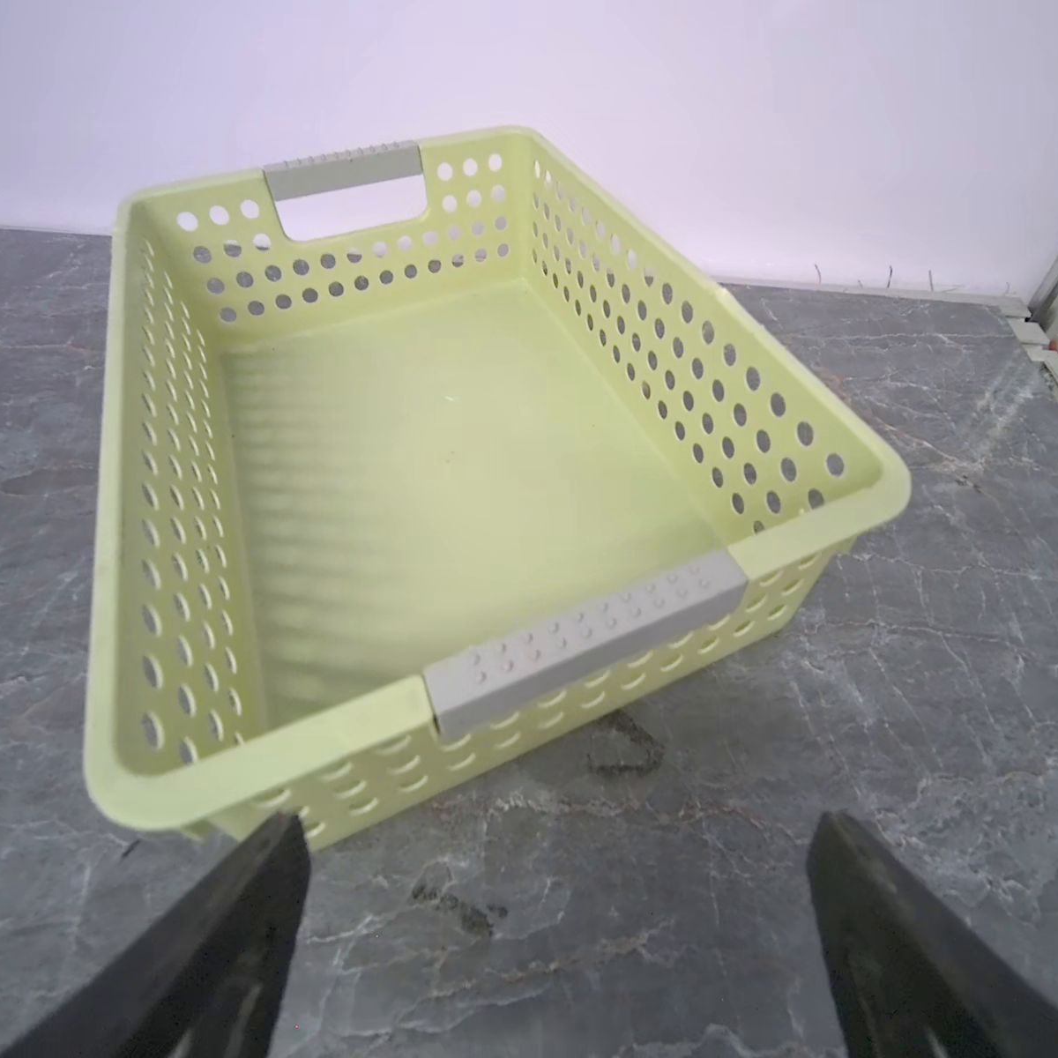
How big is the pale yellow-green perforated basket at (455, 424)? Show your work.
Actual span ≈ 21.2 cm
Opposite edges: (96, 541), (847, 409)
Span in pixels = √((847 − 96)² + (541 − 409)²) = 763 px
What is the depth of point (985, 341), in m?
0.354
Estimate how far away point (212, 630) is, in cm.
18.7
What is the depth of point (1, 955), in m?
0.166
